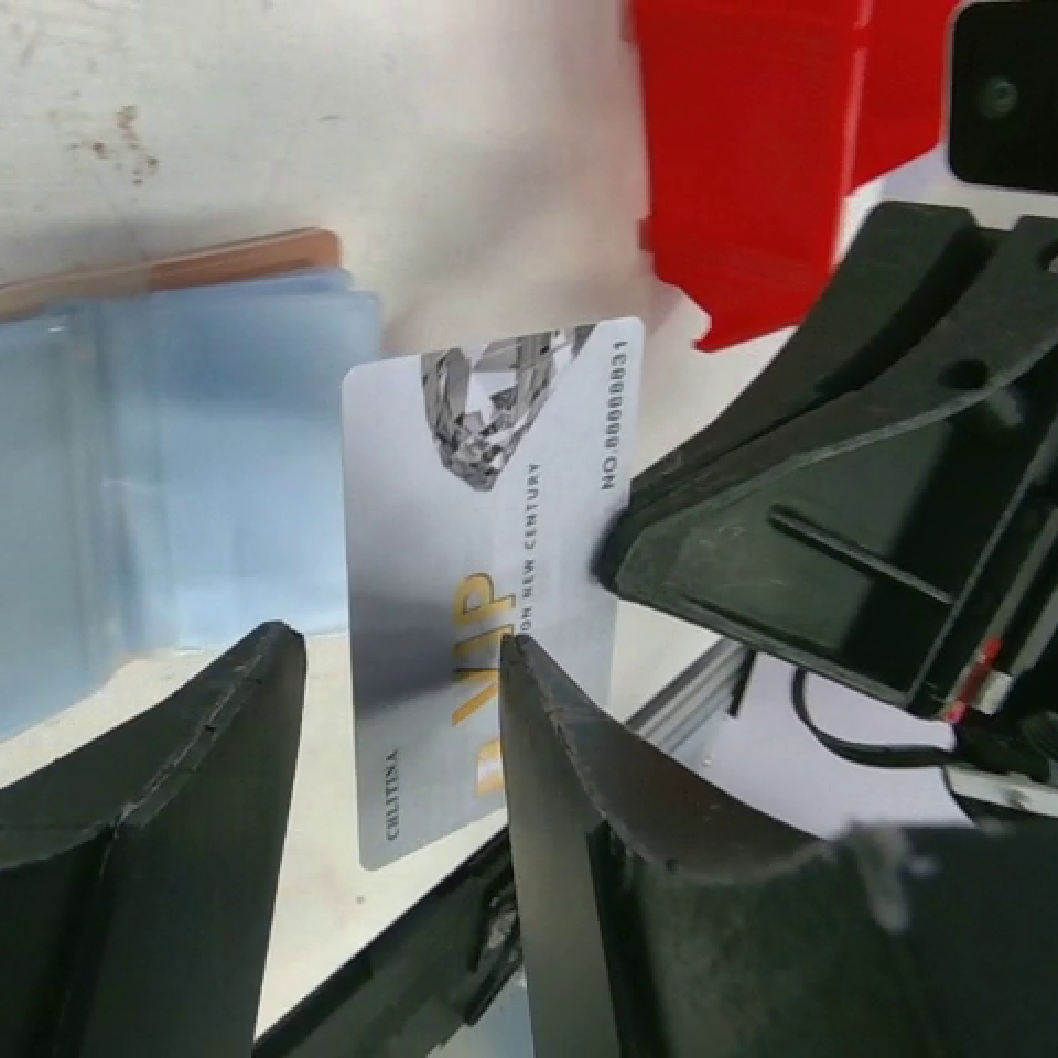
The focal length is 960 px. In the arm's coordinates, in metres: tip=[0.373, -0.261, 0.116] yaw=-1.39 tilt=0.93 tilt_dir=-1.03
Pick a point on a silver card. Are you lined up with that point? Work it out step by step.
Silver card: pixel (492, 508)
Going straight down, the gripper lands at: (396, 649)
Gap right in the image ≈ 0.018 m
Gap up in the image ≈ 0.018 m
Image right, in the arm's axes = (cos(yaw), sin(yaw)) = (cos(-1.39), sin(-1.39)) = (0.180, -0.984)
Image up, in the arm's axes = (-sin(yaw), cos(yaw)) = (0.984, 0.180)
Move = gap right × image right + gap up × image up = 0.018 × (0.180, -0.984) + 0.018 × (0.984, 0.180) = (0.021, -0.014) m
Goal = tip + move = (0.373, -0.261) + (0.021, -0.014) = (0.394, -0.275) m
Distance to move = √(0.021² + (-0.014)²) = 0.025 m
Lined up (within 0.02 m)? 0.025 ≥ 0.02, so no
